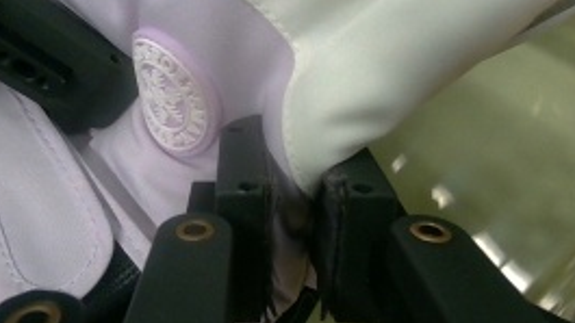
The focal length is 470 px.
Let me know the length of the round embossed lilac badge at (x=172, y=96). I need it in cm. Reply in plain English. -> Looks like 2.1 cm.
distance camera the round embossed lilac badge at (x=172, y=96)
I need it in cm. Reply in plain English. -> Somewhere near 9.2 cm.
